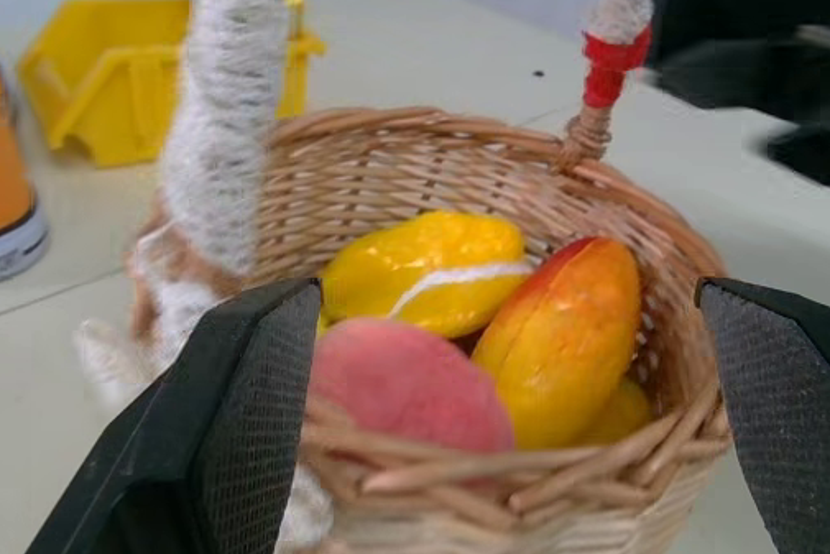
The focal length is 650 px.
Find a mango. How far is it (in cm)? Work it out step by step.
Position in the image: (556, 349)
Endpoints: (515, 294), (615, 388)
Apparent size = sqrt((615 - 515)^2 + (388 - 294)^2) = 137 px
True size: about 4.9 cm
Distance from the camera = focal length * true size / apparent size = 650 * 4.9 / 137 = 23.2 cm
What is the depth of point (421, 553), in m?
0.15
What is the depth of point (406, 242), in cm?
27.1
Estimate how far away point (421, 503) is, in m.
0.14
